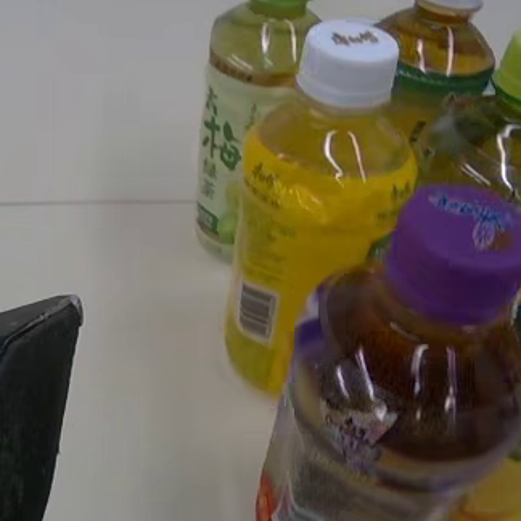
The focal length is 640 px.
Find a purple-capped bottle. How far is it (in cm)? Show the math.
Pixel: (409, 394)
Opposite edges: (301, 322), (495, 464)
Apparent size = sqrt((495 - 301)**2 + (464 - 322)**2) = 240 px
Real size ~ 5.8 cm
Depth = focal length * real size / apparent size = 640 * 5.8 / 240 = 15.5 cm
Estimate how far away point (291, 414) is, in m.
0.174
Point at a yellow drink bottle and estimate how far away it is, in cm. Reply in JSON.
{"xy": [327, 161], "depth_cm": 20.5}
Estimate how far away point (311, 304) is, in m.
0.172
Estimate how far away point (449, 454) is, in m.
0.147
